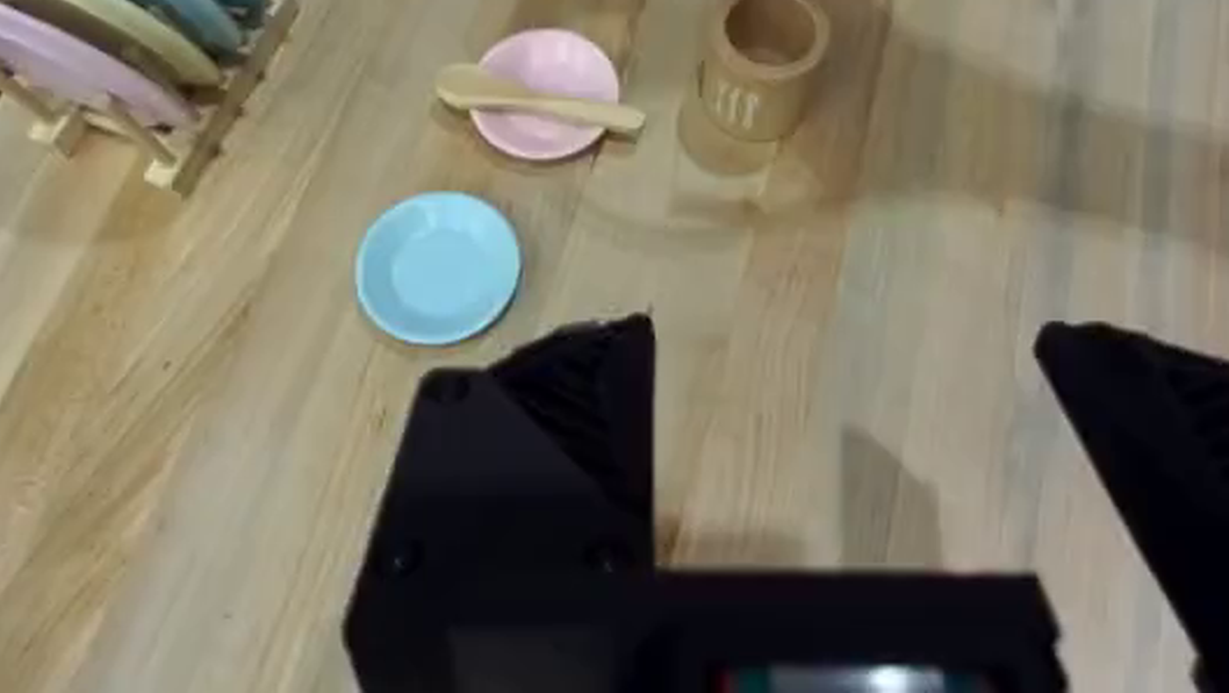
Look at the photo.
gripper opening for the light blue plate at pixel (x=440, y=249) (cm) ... 7.8
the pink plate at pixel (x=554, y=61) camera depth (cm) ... 45.6
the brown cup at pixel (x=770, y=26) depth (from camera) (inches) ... 16.8
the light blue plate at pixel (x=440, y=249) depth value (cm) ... 41.9
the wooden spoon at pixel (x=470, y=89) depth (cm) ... 43.8
